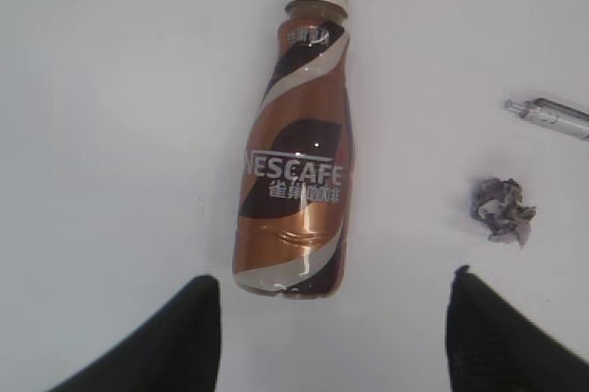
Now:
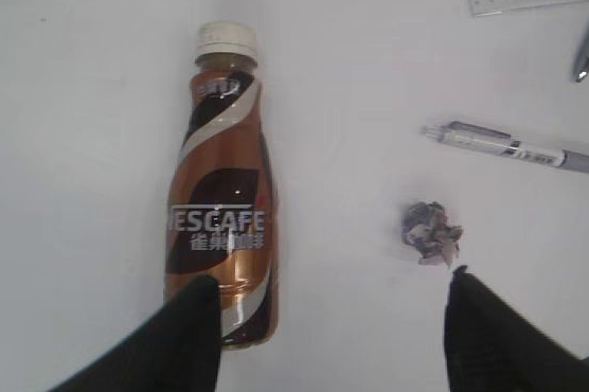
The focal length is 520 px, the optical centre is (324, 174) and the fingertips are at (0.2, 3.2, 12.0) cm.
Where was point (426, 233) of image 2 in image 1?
[499, 209]
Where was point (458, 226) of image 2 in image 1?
[531, 207]
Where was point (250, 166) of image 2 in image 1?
[333, 120]
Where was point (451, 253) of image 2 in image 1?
[525, 233]
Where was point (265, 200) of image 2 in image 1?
[344, 156]
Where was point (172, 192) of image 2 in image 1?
[252, 137]
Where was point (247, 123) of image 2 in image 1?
[333, 76]
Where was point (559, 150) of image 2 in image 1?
out of view
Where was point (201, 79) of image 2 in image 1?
[291, 26]
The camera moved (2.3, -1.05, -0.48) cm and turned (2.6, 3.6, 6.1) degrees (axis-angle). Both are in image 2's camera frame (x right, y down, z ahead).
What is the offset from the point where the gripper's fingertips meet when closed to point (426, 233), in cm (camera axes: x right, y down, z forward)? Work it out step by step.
Match in image 1: (499, 209)
Lens distortion: small
With the camera's turn undone = (499, 209) rotated by (-2.6, -3.6, -6.1) degrees = (468, 215)
Shift in x = 468 - 426 = 42 px
Pixels from centre = 468 - 324 = 144 px
Depth = (focal length · move right - pixels from centre · move ahead) / shift = (520 · 2.3 - 144 · (-0.48)) / 42 = (1196 - (-69.12)) / 42 = 1265.12 / 42 = 30.1 cm
Right of the camera = (x - centre x) · depth / focal length = (426 - 324) · 30.1 / 520 = 5.9 cm
Down from the camera = (y - centre y) · depth / focal length = (233 - 174) · 30.1 / 520 = 3.4 cm
From the fingertips = (right, down, depth) - fingertips = (5.9, 3.4, 30.1) - (0.2, 3.2, 12.0) = (5.7, 0.2, 18.1) cm
Between the fingers? no
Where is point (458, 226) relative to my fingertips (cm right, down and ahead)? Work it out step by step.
Match in image 1: (531, 207)
Lens distortion: small
With the camera's turn undone = (531, 207) rotated by (-2.6, -3.6, -6.1) degrees = (498, 210)
Shift in x = 498 - 458 = 40 px
Pixels from centre = 498 - 324 = 174 px
Depth = (focal length · move right - pixels from centre · move ahead) / shift = (520 · 2.3 - 174 · (-0.48)) / 40 = (1196 - (-83.52)) / 40 = 1279.52 / 40 = 32.0 cm
Right of the camera = (x - centre x) · depth / focal length = (458 - 324) · 32.0 / 520 = 8.2 cm
Down from the camera = (y - centre y) · depth / focal length = (226 - 174) · 32.0 / 520 = 3.2 cm
From the fingertips = (right, down, depth) - fingertips = (8.2, 3.2, 32.0) - (0.2, 3.2, 12.0) = (8.0, 0.0, 20.0) cm
Between the fingers? no
